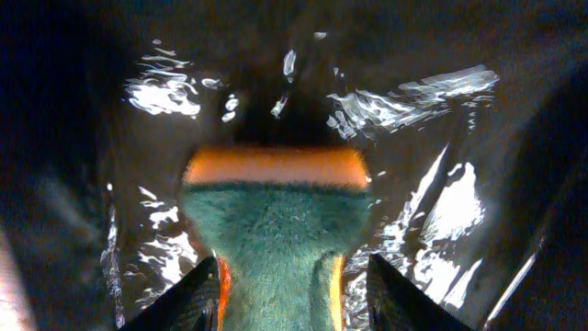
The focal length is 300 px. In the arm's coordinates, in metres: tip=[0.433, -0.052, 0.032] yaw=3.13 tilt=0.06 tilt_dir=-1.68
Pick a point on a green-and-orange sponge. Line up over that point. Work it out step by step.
Green-and-orange sponge: pixel (277, 221)
Going straight down, the gripper lands at: (292, 271)
Offset right in the picture ≈ -0.005 m
Offset up in the picture ≈ 0.018 m
Picture right, in the arm's axes = (cos(yaw), sin(yaw)) = (cos(3.13), sin(3.13)) = (-1.000, 0.012)
Picture up, in the arm's axes = (-sin(yaw), cos(yaw)) = (-0.012, -1.000)
Move = offset right × picture right + offset up × picture up = -0.005 × (-1.000, 0.012) + 0.018 × (-0.012, -1.000) = (0.005, -0.018) m
New position = tip + move = (0.433, -0.052) + (0.005, -0.018) = (0.438, -0.070) m
Distance to move = √(0.005² + (-0.018)²) = 0.019 m
Lined up already (within 0.02 m)? 0.019 < 0.02, so yes
